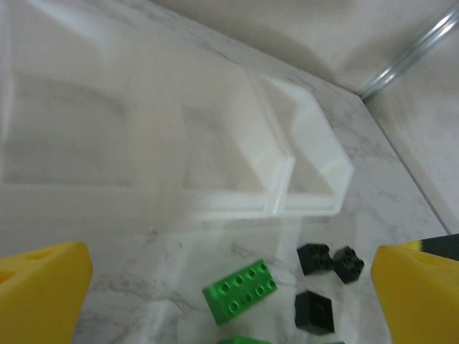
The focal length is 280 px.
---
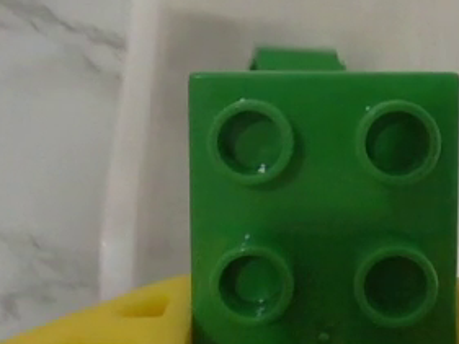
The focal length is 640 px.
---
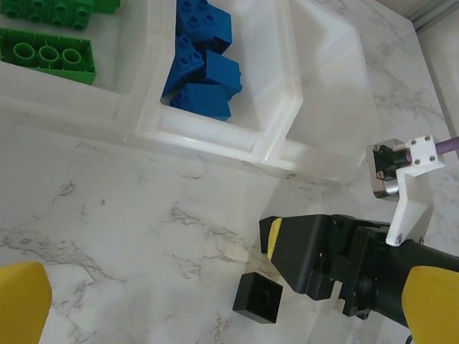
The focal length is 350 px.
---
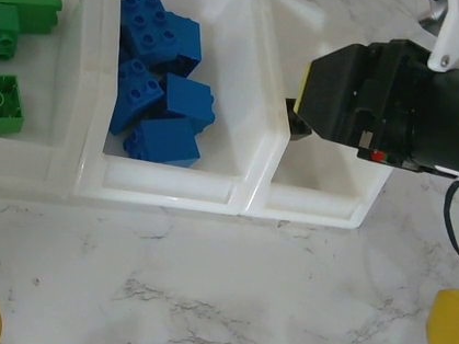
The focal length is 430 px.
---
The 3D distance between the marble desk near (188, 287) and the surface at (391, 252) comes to 22.9 centimeters.
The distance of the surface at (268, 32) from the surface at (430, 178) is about 30.7 centimeters.
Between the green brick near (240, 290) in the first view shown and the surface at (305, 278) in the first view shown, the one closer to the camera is the green brick near (240, 290) in the first view shown.
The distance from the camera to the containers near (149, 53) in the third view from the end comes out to 23.4 centimeters.
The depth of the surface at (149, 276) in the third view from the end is 28.8 centimeters.
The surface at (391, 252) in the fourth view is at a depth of 43.0 centimeters.
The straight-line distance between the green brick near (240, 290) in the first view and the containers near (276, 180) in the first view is 11.1 centimeters.
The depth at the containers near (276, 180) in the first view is 28.7 centimeters.
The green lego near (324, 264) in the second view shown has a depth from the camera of 7.5 centimeters.
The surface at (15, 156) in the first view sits 22.4 centimeters from the camera.
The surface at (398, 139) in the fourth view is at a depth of 24.6 centimeters.
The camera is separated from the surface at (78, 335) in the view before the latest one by 22.6 centimeters.
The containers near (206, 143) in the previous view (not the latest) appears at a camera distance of 29.4 centimeters.
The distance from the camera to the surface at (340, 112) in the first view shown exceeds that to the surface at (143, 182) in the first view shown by 40.2 centimeters.
